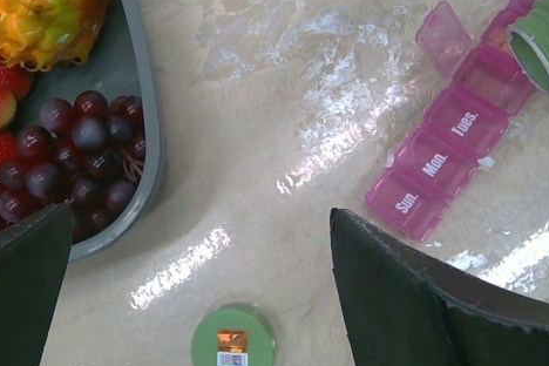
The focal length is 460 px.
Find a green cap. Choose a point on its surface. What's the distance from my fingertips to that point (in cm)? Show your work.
Where the fingertips would meet: pixel (199, 216), depth ≈ 14.8 cm
Green cap: pixel (234, 347), depth ≈ 26.4 cm
Ahead = object depth − fingertip depth = 26.4 − 14.8 = 11.6 cm
Right of the fingertips ≈ 1.4 cm
Down from the fingertips ≈ 9.5 cm
Total distance = √(ahead² + right² + down²) = √(11.6² + 1.4² + 9.5²) = 15.1 cm
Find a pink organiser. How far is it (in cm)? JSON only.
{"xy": [466, 120], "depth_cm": 25.4}
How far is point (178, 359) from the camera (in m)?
0.288
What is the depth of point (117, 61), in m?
0.339
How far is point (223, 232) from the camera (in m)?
0.298
